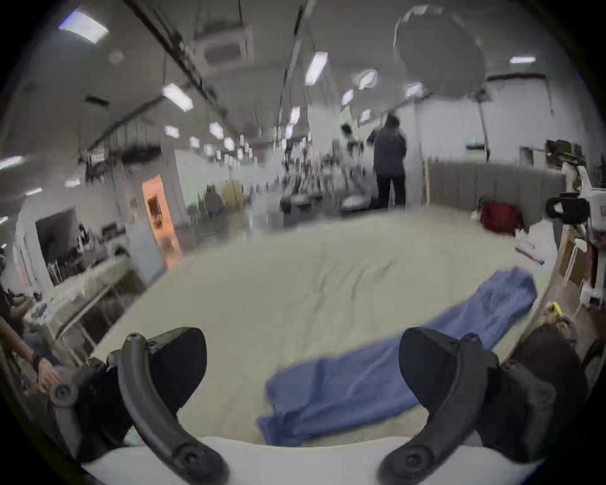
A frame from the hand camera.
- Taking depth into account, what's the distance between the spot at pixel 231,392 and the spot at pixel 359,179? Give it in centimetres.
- 292.4 centimetres
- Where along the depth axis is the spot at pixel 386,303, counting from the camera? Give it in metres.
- 0.408 metres
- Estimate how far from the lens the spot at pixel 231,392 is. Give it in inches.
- 9.7 inches
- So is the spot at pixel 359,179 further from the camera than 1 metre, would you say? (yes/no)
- yes
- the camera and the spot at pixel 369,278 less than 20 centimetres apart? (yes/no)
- no
